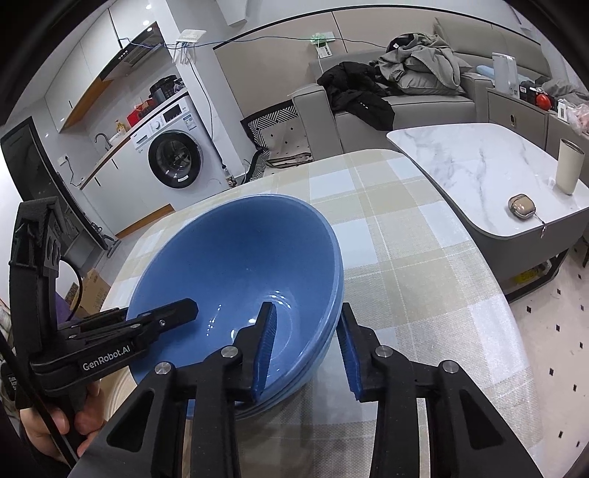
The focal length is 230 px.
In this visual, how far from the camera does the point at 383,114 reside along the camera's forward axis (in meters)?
1.178

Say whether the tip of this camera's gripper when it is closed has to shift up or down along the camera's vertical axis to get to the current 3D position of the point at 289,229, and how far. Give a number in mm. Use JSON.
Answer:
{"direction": "up", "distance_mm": 56}

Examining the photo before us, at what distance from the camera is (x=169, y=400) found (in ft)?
0.167

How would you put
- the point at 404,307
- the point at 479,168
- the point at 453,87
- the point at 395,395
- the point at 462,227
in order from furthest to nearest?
the point at 453,87 > the point at 479,168 > the point at 462,227 > the point at 404,307 > the point at 395,395

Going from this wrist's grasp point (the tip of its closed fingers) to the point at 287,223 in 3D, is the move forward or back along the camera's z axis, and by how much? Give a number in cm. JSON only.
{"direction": "forward", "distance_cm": 5.3}

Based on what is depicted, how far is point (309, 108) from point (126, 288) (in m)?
1.355

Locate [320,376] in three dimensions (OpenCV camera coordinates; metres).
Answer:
(0.014, 0.113, 0.183)

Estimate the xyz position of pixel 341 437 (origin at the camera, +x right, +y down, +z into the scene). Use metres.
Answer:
(0.030, 0.153, 0.138)

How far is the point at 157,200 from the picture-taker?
2073 millimetres

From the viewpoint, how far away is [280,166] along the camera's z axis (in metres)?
1.920

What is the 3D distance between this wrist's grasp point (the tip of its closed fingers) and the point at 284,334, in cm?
6.2

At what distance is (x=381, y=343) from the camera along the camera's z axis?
188 millimetres

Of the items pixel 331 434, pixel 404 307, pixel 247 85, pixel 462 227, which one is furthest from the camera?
pixel 247 85

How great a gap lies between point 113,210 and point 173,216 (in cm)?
264.5

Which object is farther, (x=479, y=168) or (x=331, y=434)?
(x=479, y=168)

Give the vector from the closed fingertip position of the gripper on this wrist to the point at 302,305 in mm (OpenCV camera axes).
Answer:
(-3, 6, 49)

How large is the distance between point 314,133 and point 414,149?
0.891 metres

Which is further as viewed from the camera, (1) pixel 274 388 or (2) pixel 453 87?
(2) pixel 453 87

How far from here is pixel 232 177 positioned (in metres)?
1.823

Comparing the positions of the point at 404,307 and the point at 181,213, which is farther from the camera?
the point at 181,213

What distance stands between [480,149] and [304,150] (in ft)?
5.859

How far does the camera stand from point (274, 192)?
1.465ft

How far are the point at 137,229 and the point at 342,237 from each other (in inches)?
119.37

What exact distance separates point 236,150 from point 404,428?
6.538 feet

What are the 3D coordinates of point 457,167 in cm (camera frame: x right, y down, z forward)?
(42.7, -24.0, 49.0)

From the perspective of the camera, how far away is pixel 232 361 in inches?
2.78

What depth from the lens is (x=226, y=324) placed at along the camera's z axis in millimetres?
197
